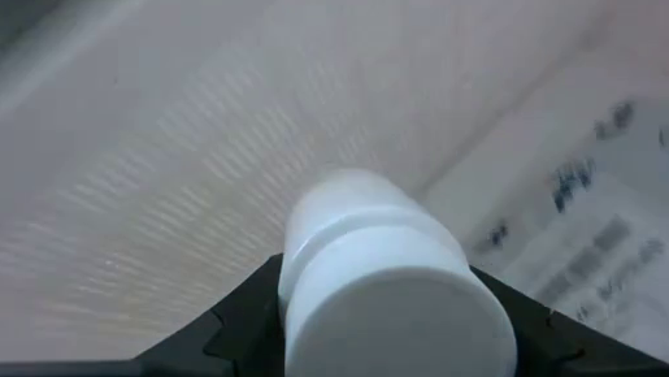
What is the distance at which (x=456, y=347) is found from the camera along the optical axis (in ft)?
0.202

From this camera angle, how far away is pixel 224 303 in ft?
0.251

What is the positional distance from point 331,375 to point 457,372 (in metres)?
0.019

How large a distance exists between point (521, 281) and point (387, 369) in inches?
5.73

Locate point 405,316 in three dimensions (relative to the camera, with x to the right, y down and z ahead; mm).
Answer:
(10, 19, 60)

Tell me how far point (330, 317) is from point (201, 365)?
0.018 meters

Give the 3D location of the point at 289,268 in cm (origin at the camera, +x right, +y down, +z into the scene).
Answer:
(-0.8, 1.5, 7.7)

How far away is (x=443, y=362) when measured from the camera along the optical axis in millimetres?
62

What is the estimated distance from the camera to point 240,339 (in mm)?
63

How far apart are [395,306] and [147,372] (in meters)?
0.035

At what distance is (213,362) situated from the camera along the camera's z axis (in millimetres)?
56

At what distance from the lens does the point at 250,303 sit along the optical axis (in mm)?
76

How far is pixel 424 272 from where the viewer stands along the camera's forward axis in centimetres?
5.9

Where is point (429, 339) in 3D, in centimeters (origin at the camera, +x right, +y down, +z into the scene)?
(1.4, 2.2, 6.1)

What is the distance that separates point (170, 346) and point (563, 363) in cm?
5.6

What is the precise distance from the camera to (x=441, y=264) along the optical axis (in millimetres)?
61

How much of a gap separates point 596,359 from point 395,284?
0.030 metres

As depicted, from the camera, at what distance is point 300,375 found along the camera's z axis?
2.37 inches
